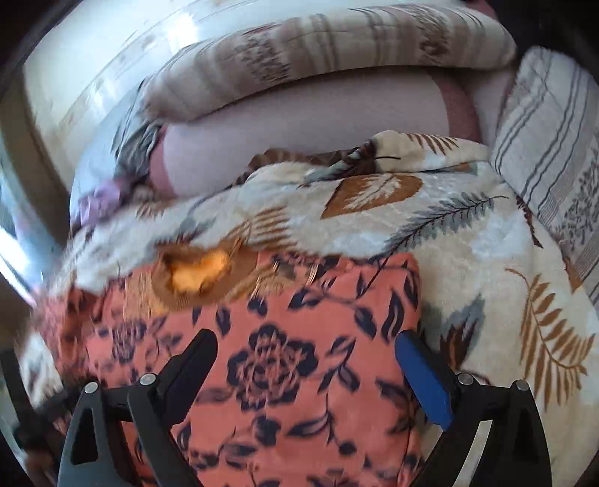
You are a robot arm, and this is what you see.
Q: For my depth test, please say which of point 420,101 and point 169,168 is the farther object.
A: Looks like point 169,168.
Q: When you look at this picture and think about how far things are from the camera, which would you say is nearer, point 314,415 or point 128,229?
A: Point 314,415 is closest.
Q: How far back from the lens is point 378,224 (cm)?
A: Point 378,224 sits about 26.9 centimeters away.
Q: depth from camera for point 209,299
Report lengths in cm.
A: Roughly 23.3 centimeters.
